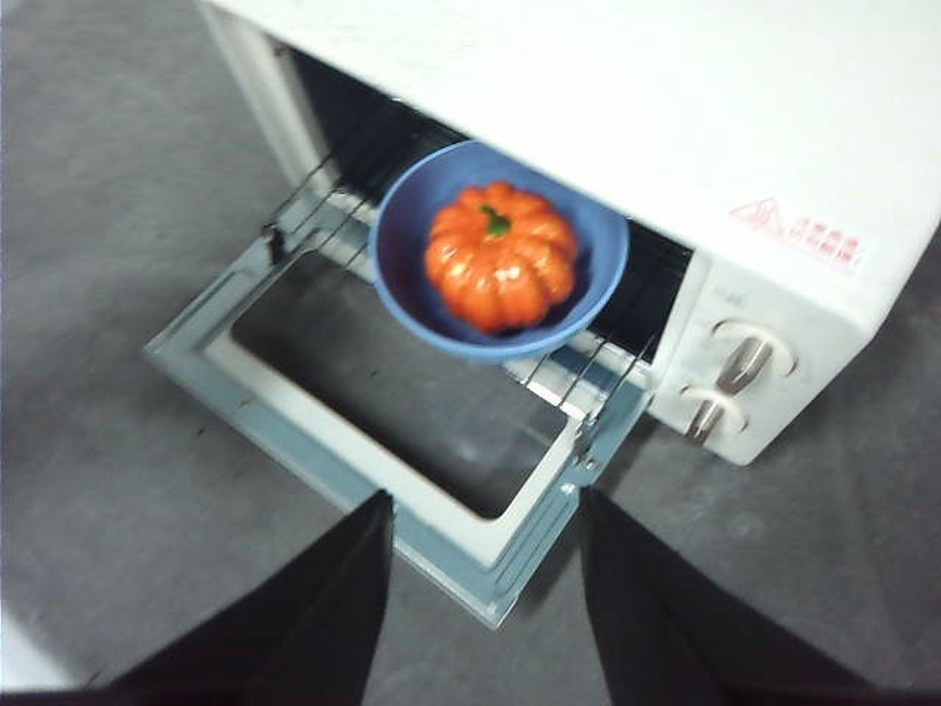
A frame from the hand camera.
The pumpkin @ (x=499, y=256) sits 0.229 metres from the gripper's fingertips.
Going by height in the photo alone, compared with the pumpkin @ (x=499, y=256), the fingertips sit lower.
